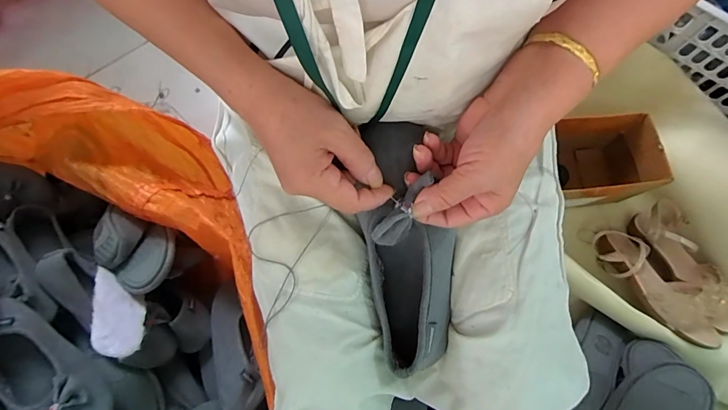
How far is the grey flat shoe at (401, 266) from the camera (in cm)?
34.7
